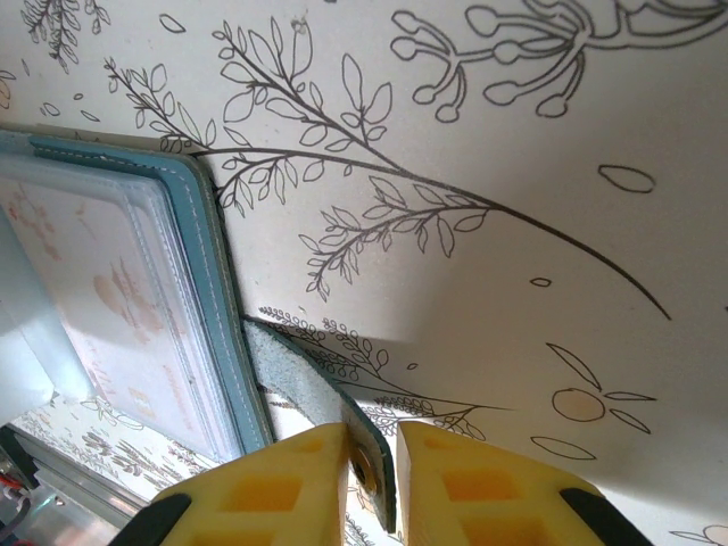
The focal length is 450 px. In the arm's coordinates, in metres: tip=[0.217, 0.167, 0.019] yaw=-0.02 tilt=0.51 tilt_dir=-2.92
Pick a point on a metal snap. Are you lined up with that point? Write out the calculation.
Metal snap: at (362, 462)
Spot straight below the gripper: (373, 441)
Offset right in the picture: about -0.001 m
Offset up in the picture: about -0.004 m
Picture right, in the arm's axes = (cos(yaw), sin(yaw)) = (cos(-0.02), sin(-0.02)) = (1.000, -0.020)
Picture up, in the arm's axes = (-sin(yaw), cos(yaw)) = (0.020, 1.000)
Move = offset right * picture right + offset up * picture up = -0.001 * (1.000, -0.020) + (-0.004) * (0.020, 1.000) = (-0.001, -0.004) m
New position = tip + move = (0.217, 0.167) + (-0.001, -0.004) = (0.216, 0.163) m
Length of the move = sqrt((-0.001)^2 + (-0.004)^2) = 0.004 m
Lined up (within 0.02 m)? 0.004 < 0.02, so yes
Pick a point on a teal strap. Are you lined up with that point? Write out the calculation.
Teal strap: at (303, 377)
Spot straight below the gripper: (373, 441)
Offset right in the picture: about -0.023 m
Offset up in the picture: about 0.003 m
Picture right, in the arm's axes = (cos(yaw), sin(yaw)) = (cos(-0.02), sin(-0.02)) = (1.000, -0.020)
Picture up, in the arm's axes = (-sin(yaw), cos(yaw)) = (0.020, 1.000)
Move = offset right * picture right + offset up * picture up = -0.023 * (1.000, -0.020) + 0.003 * (0.020, 1.000) = (-0.023, 0.003) m
New position = tip + move = (0.217, 0.167) + (-0.023, 0.003) = (0.194, 0.170) m
Length of the move = sqrt((-0.023)^2 + 0.003^2) = 0.023 m
Lined up (within 0.02 m)? 0.023 >= 0.02, so no
